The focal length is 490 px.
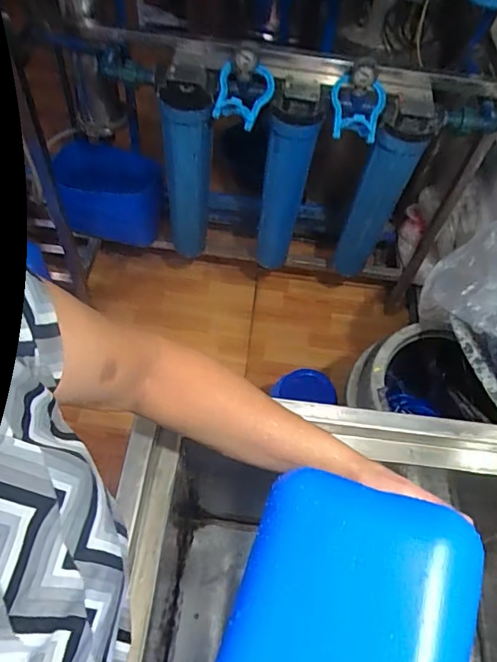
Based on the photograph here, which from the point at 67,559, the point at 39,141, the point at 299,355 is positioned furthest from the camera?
the point at 299,355

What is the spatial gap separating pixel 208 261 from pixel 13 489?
1.79 m

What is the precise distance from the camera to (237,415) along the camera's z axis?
0.46m

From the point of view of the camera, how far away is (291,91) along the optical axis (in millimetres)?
1079

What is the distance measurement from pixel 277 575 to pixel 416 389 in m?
0.91

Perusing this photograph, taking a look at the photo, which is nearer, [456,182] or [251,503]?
[251,503]

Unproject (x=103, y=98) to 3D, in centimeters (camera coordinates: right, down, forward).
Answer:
(-37.8, -61.0, 129.4)

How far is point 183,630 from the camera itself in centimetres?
82.1

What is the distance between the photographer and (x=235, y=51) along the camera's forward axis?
3.432 ft

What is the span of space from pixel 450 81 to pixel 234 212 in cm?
83.8

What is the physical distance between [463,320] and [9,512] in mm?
782

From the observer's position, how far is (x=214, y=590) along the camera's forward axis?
855 millimetres

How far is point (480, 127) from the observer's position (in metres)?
1.14

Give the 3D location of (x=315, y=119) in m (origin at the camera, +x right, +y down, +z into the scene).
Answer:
(0.147, -0.462, 1.080)

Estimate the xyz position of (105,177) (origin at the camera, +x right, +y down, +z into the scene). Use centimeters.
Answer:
(-43.6, -46.8, 151.0)

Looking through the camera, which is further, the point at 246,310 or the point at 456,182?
the point at 246,310

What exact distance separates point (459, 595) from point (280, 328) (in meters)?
1.57

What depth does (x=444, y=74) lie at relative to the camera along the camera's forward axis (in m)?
1.12

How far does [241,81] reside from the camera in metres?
1.06

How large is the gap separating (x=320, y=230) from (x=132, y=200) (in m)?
0.71

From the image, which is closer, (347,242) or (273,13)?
(347,242)

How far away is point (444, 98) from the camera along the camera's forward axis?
44.96 inches

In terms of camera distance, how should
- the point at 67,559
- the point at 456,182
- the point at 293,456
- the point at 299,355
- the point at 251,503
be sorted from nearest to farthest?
the point at 67,559, the point at 293,456, the point at 251,503, the point at 456,182, the point at 299,355
